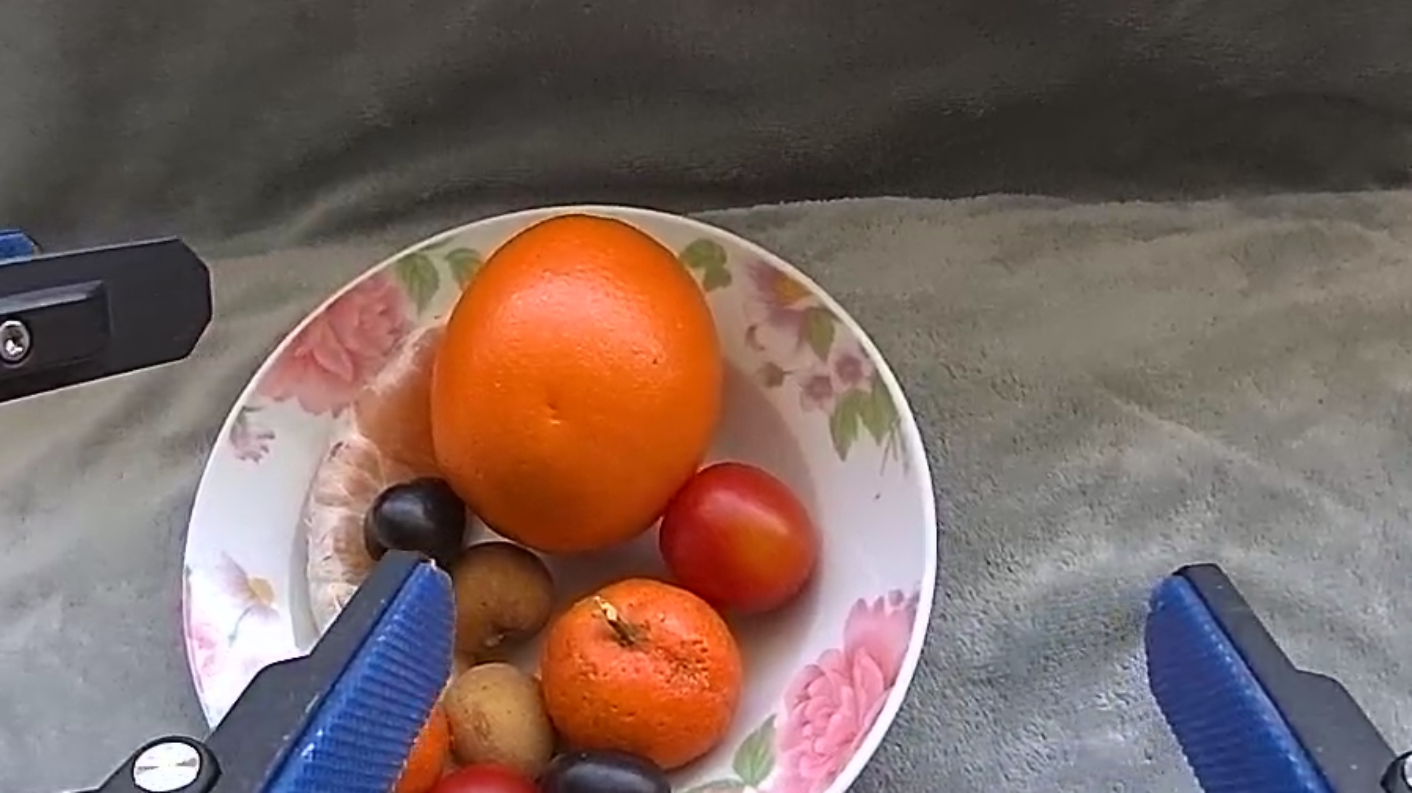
**Question:** Which direction, right or left, gets the large orange at column 581, row 375 over to the floral bowl at column 817, row 411?
**Answer:** Right.

**Question:** Quick check: is the large orange at column 581, row 375 narrow enough for fingers that open to 5 cm? (yes/no)
**Answer:** No.

